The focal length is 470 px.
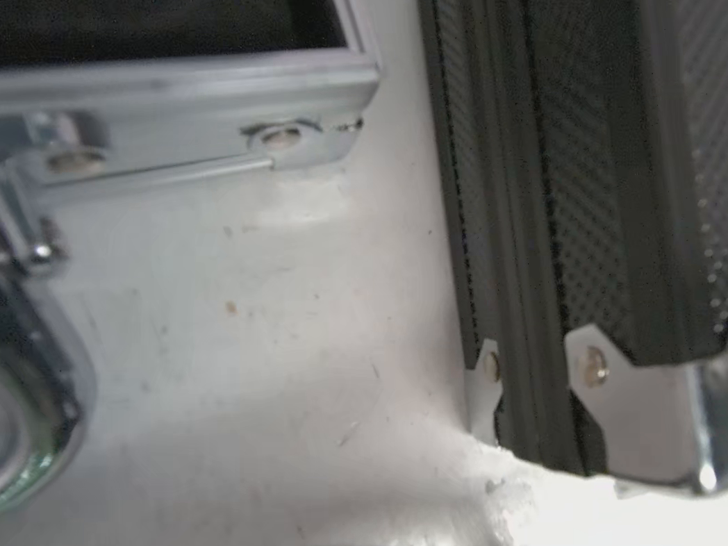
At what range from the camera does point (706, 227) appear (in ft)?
0.198

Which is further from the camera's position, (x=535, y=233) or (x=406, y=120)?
(x=406, y=120)

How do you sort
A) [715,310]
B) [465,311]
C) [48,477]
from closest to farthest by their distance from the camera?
[715,310]
[48,477]
[465,311]

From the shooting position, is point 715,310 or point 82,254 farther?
point 82,254

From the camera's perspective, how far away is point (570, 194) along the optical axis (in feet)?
0.249

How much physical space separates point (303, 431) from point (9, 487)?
43 mm

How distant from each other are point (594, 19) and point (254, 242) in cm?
6.9

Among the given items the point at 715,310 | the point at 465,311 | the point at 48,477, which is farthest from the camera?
the point at 465,311

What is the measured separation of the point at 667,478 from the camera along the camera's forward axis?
6.0 cm

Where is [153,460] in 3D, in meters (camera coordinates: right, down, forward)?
(-0.035, 0.030, 0.087)

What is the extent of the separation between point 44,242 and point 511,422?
82 millimetres

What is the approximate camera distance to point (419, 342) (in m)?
0.103

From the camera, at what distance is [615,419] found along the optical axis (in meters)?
0.068

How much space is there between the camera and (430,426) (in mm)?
101

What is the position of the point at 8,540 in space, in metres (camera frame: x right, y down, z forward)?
(-0.053, 0.038, 0.081)

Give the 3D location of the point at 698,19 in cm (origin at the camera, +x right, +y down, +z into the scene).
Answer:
(5.1, -3.6, 6.4)

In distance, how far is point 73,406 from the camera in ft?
0.268

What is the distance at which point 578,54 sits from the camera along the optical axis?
73 mm

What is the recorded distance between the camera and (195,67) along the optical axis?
0.068 m

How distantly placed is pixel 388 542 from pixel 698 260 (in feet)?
0.256

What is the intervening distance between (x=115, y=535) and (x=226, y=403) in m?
0.025
